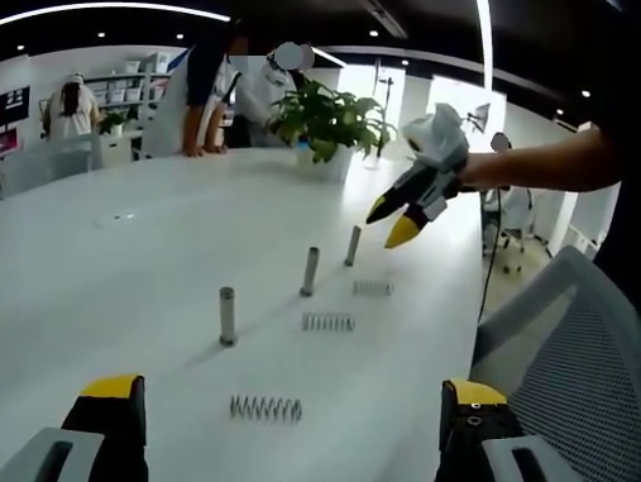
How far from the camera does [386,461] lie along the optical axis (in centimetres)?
13.7

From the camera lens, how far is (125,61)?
2.721m

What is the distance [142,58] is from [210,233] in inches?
189.61

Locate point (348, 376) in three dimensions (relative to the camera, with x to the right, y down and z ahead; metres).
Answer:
(0.025, 0.114, 0.207)

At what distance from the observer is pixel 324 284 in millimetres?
328

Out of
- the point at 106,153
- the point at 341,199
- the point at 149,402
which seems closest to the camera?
the point at 149,402

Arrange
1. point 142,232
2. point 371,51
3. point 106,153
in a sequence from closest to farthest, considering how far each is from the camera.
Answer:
point 142,232, point 106,153, point 371,51

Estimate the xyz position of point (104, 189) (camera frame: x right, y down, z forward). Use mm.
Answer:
(-575, -153, 539)

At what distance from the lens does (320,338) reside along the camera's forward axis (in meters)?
0.244

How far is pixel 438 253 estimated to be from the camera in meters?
0.476

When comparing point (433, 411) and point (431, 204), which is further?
point (431, 204)

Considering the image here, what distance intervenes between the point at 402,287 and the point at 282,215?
269 millimetres

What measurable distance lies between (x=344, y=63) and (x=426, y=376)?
19.042 ft

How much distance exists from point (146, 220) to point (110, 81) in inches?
178.42

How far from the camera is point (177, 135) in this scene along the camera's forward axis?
0.966 meters

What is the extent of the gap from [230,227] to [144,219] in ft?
0.555

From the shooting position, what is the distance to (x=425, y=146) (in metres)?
0.299

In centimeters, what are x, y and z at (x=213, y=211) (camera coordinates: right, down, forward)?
(-20.3, -5.7, 47.9)

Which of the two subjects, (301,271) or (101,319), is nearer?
(101,319)

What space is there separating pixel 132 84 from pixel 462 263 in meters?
4.908

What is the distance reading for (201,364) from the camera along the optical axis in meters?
0.188

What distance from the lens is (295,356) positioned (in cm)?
21.9

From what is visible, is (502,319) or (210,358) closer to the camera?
(210,358)
